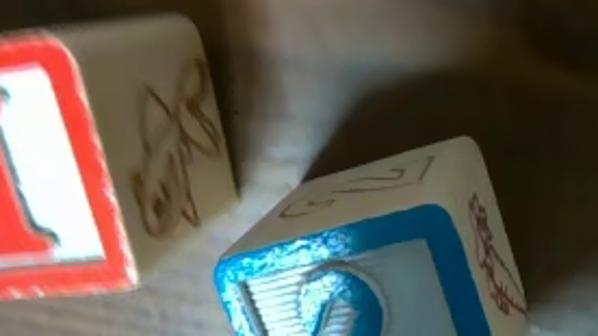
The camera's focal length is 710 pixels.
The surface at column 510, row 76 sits 95mm from the camera.
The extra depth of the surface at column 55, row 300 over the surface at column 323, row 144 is 25mm.
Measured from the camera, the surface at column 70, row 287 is 89mm away.
